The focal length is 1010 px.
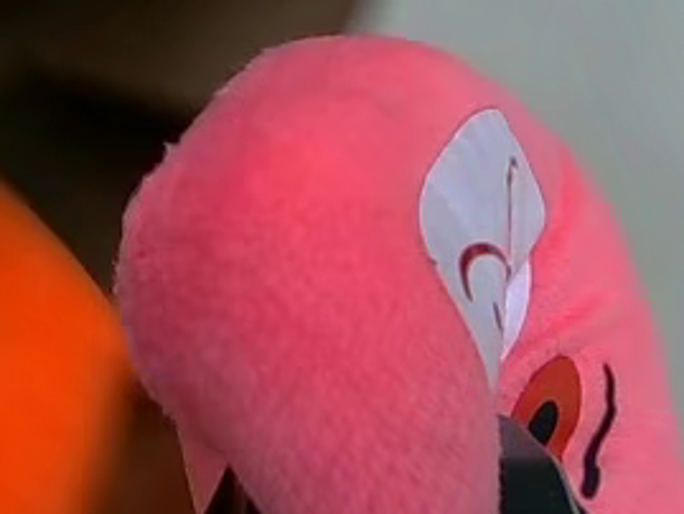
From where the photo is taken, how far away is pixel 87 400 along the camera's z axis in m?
0.15

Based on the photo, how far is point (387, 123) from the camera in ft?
0.28

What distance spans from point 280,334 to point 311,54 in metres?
0.04

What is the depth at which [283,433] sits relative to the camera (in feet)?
0.20

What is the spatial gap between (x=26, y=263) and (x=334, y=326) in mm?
112

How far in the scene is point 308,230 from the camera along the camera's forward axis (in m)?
0.07

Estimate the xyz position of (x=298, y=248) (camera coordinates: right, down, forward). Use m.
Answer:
(-0.003, -0.001, 0.066)

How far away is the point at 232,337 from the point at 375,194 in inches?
0.64

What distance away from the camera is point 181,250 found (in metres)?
0.07

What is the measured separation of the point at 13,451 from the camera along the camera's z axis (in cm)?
14.5

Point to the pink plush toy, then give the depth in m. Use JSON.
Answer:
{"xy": [420, 352], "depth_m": 0.065}

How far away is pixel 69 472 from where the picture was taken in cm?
14.6

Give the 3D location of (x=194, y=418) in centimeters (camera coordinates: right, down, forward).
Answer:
(-1.0, 1.1, 6.7)

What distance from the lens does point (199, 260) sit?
67 millimetres

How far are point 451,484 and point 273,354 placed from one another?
1.4 centimetres
